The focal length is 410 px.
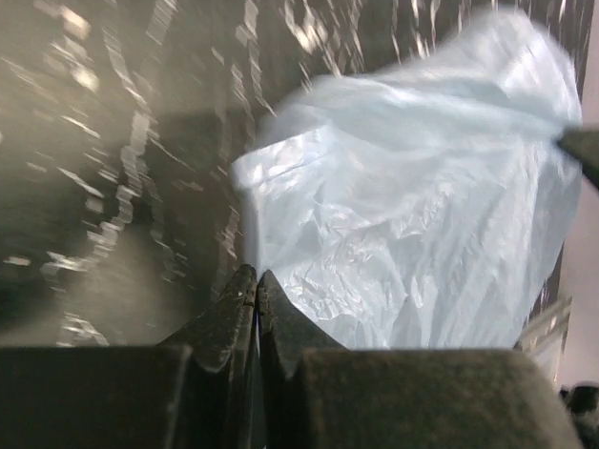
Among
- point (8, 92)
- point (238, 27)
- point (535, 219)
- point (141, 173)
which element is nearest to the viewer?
point (8, 92)

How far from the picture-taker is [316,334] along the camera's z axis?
0.087 metres

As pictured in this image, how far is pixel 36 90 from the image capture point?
0.157 m

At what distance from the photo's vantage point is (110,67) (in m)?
0.176

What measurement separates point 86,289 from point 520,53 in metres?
0.267

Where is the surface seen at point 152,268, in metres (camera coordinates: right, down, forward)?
(-0.074, 0.022, 0.202)

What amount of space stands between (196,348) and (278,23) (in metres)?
0.211

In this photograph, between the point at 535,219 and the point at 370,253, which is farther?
the point at 535,219

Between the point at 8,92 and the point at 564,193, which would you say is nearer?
the point at 8,92

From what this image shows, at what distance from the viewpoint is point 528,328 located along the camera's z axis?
594mm

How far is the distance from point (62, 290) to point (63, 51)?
102mm

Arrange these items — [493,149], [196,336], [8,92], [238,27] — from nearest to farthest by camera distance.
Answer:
[196,336] → [8,92] → [238,27] → [493,149]

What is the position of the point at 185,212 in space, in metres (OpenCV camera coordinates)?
(-0.059, -0.006, 0.211)

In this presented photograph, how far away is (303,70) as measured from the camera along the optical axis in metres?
0.252

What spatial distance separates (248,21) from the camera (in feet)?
0.726

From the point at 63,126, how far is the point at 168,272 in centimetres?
8.5

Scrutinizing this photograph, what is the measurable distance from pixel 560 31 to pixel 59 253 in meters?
0.593

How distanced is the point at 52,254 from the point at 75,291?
2.0 centimetres

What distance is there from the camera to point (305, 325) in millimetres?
91

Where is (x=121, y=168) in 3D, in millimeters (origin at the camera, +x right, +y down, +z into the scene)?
(-83, -26, 185)

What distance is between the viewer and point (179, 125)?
20.2 centimetres

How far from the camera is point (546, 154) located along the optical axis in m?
0.274

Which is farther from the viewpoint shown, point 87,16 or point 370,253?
point 370,253
